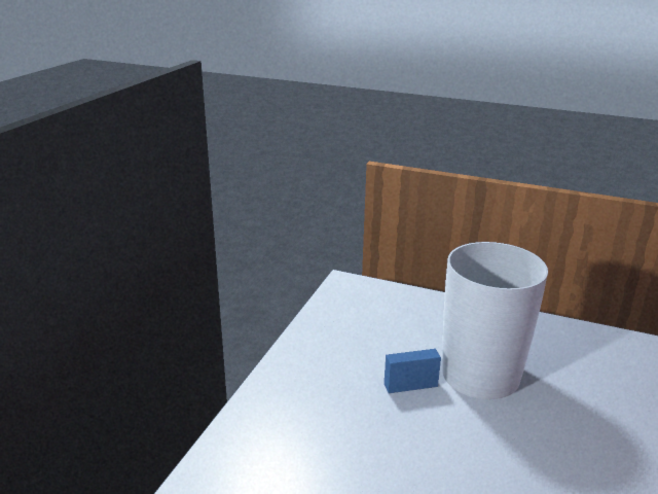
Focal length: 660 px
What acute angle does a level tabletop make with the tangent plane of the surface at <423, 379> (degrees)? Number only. 90
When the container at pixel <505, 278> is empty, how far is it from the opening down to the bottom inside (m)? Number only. 0.19
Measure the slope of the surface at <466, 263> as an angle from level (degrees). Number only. 89
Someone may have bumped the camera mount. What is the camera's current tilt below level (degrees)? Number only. 27
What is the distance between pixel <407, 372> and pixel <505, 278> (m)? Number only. 0.21
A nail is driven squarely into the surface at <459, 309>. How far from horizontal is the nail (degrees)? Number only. 2
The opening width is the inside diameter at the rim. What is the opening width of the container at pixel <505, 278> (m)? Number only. 0.13
